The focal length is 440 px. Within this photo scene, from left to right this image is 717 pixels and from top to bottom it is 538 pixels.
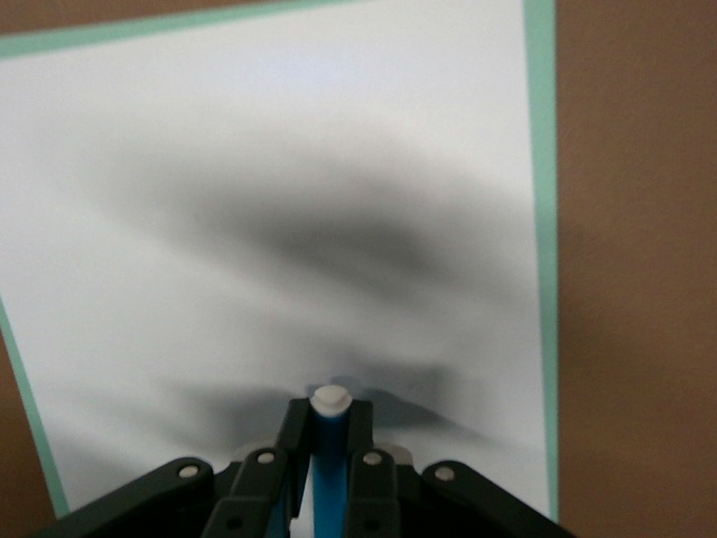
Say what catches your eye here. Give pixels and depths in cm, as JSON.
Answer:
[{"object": "bright-blue marker", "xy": [326, 476], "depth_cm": 15.2}]

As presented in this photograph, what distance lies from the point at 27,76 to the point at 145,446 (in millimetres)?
150

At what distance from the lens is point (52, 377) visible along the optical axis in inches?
7.04

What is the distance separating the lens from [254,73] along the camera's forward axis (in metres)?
0.151

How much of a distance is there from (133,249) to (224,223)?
3.8cm

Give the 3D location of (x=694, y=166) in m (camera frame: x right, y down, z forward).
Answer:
(0.119, -0.037, 0.154)

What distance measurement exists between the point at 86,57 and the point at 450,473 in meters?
0.179

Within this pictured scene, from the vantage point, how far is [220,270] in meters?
0.166

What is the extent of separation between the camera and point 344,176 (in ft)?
0.516

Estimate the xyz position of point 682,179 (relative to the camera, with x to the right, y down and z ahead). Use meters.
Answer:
(0.116, -0.033, 0.155)

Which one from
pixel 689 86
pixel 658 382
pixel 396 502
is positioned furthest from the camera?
pixel 658 382

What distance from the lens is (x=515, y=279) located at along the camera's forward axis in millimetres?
163

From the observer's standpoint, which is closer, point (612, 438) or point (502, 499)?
point (502, 499)

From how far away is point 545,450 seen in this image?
0.586 ft

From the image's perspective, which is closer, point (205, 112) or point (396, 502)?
point (396, 502)

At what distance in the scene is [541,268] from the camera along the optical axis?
0.162 metres

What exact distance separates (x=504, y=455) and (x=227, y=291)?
0.131 m

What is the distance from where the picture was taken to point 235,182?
6.26 inches
